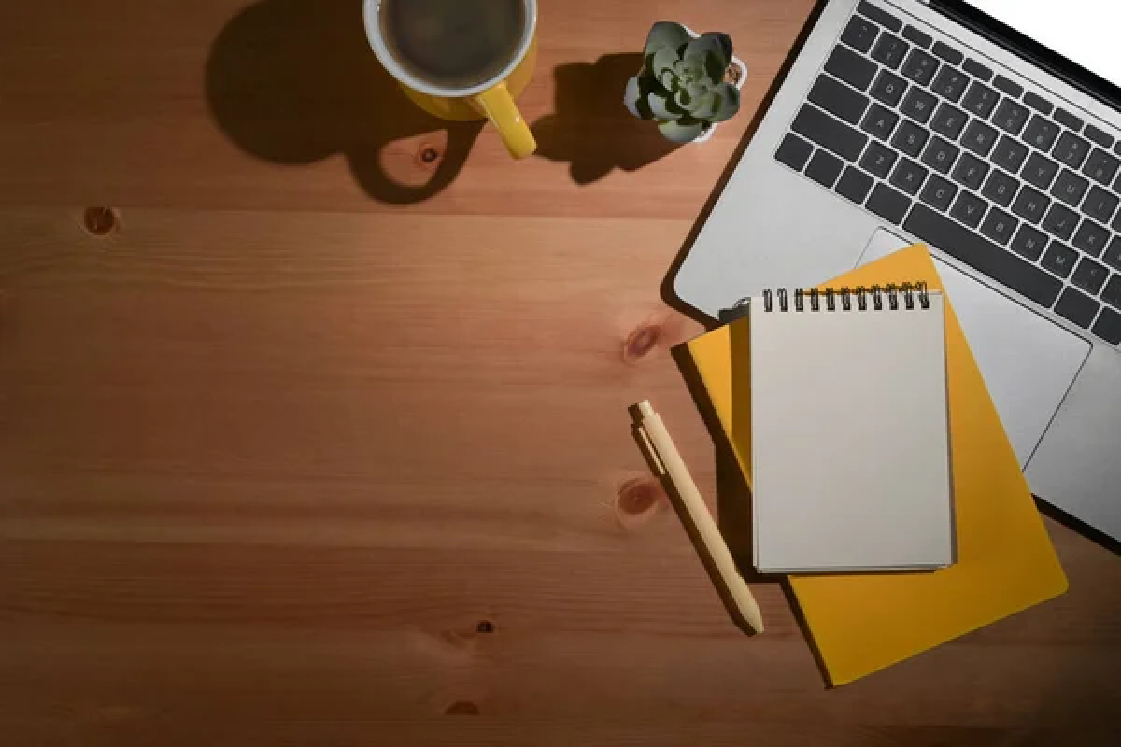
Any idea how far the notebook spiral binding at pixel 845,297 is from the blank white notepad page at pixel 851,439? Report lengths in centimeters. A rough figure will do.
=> 8
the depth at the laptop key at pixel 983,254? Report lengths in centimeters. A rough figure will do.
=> 83
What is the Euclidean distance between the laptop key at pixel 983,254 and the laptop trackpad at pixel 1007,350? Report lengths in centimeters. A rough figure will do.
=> 5
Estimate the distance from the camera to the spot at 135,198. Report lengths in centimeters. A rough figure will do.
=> 87
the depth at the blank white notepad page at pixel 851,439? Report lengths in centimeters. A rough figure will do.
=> 83
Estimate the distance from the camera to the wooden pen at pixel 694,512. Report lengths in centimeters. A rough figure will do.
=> 85
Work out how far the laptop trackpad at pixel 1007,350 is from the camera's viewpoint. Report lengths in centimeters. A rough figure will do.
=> 83
